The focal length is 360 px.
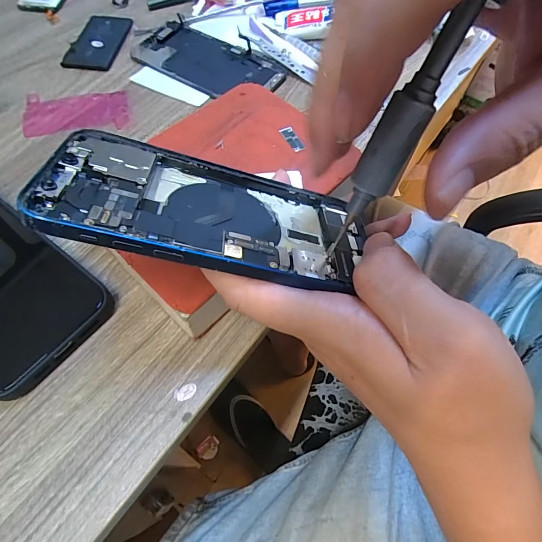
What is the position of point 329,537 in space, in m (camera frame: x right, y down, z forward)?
(0.048, 0.218, 0.292)

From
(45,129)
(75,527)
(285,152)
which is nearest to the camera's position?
(75,527)

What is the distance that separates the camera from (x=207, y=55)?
1.133ft

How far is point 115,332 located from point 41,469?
3.00 inches

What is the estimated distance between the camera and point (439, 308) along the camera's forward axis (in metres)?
0.126

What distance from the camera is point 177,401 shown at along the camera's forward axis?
20.0 cm

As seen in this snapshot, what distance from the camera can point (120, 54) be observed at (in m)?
0.347

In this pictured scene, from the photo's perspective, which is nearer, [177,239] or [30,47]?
[177,239]

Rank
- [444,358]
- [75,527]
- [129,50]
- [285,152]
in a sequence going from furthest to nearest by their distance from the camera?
[129,50]
[285,152]
[75,527]
[444,358]

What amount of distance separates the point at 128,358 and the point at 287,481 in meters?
0.243

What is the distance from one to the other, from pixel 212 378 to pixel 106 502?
0.077 meters

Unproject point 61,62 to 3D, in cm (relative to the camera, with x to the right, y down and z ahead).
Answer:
(-20.0, -19.9, 34.1)

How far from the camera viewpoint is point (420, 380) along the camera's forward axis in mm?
128

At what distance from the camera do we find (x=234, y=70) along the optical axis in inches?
13.23

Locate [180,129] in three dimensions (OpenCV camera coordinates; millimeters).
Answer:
(-62, -97, 244)

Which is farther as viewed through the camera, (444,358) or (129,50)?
(129,50)

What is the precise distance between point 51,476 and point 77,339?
70 millimetres

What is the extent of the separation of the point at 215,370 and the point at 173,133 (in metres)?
0.159

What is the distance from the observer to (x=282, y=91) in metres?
0.329

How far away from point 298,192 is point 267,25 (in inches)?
10.98

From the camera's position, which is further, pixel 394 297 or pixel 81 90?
pixel 81 90

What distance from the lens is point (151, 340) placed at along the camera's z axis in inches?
8.51

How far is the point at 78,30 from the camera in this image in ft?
1.222
